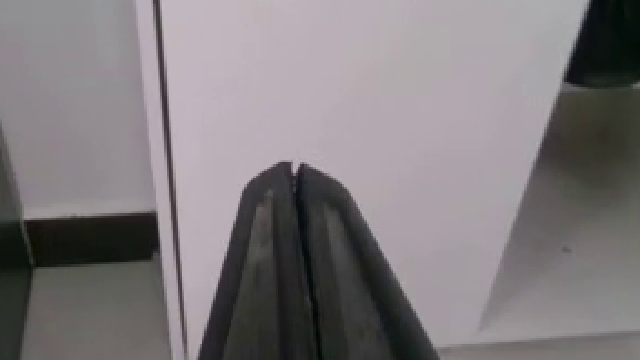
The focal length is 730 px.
The real-world distance between the closed door at (x=372, y=12) and point (x=161, y=30) is approximately 0.130 m.
Taking depth into account, point (x=578, y=254) and point (x=130, y=141) are 0.485 m apart.
The z-distance from the camera to the closed door at (x=372, y=12) is 0.454 m.
In this photo, of point (x=450, y=138) and point (x=161, y=30), the one closer to the camera is point (x=161, y=30).
Between point (x=401, y=74) and point (x=130, y=141), the one closer to the camera is point (x=401, y=74).
Looking through the camera, point (x=578, y=254) is about 0.744 m away.
Point (x=354, y=170) has a depth from the camera of 0.528 m.
As far as I can tell, point (x=330, y=61) is 0.471 m from the camera.
